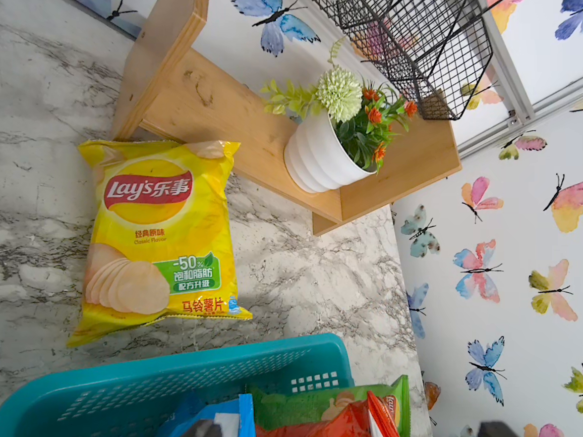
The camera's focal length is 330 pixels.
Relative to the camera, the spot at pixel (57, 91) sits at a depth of 44.0cm.
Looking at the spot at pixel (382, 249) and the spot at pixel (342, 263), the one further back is the spot at pixel (382, 249).
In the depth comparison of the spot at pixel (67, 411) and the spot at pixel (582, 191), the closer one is the spot at pixel (67, 411).
